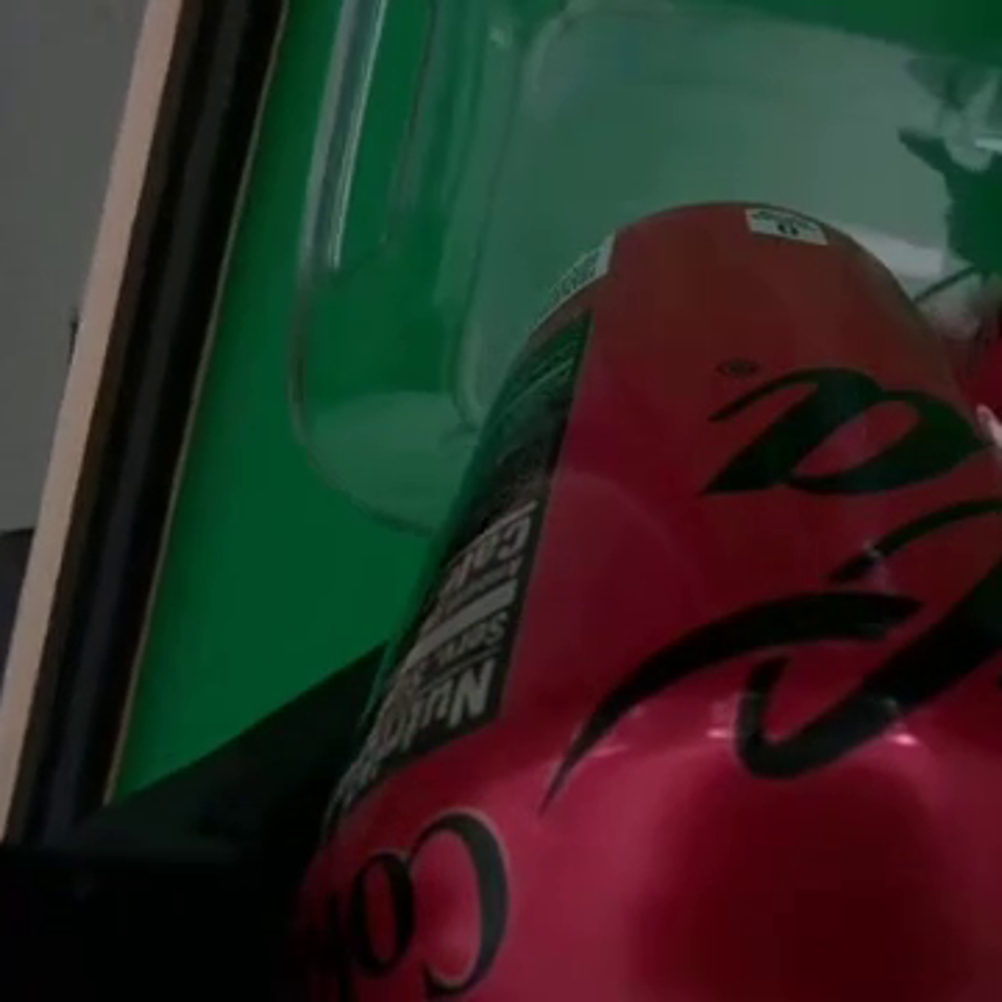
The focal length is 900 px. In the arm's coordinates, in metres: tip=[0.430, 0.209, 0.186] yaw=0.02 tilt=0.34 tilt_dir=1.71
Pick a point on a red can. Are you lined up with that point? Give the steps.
Red can: at (789, 755)
Where the gripper would land: (707, 666)
Gap right in the picture ≈ 0.002 m
Gap up in the picture ≈ 0.005 m (measured in the arm's xy plane; from this camera angle, the point appears below the landing spot)
Picture right, in the arm's axes = (cos(yaw), sin(yaw)) = (cos(0.02), sin(0.02)) = (1.000, 0.020)
Picture up, in the arm's axes = (-sin(yaw), cos(yaw)) = (-0.020, 1.000)
Move = gap right · picture right + gap up · picture up = 0.002 · (1.000, 0.020) + 0.005 · (-0.020, 1.000) = (0.002, 0.005) m
New position = tip + move = (0.430, 0.209) + (0.002, 0.005) = (0.432, 0.214) m
Length of the move = √(0.002² + 0.005²) = 0.005 m
Lined up (within 0.02 m)? 0.005 < 0.02, so yes
